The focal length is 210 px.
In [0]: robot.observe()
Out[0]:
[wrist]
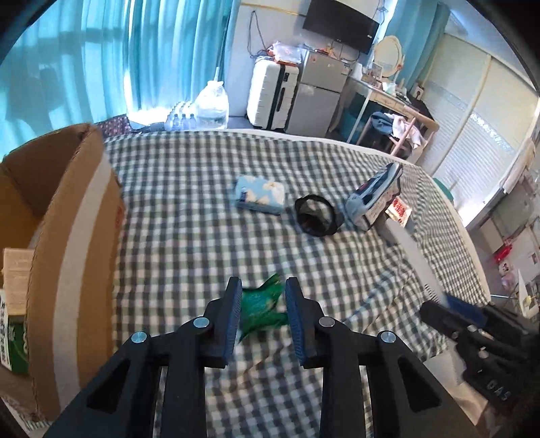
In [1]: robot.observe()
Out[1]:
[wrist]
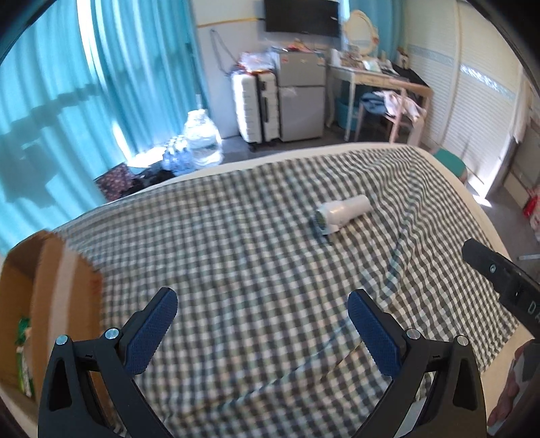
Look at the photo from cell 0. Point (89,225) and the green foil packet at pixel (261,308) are 18.9 cm apart.
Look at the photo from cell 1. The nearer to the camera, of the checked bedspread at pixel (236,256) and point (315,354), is point (315,354).
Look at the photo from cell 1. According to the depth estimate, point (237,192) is 35.6 cm from the camera.
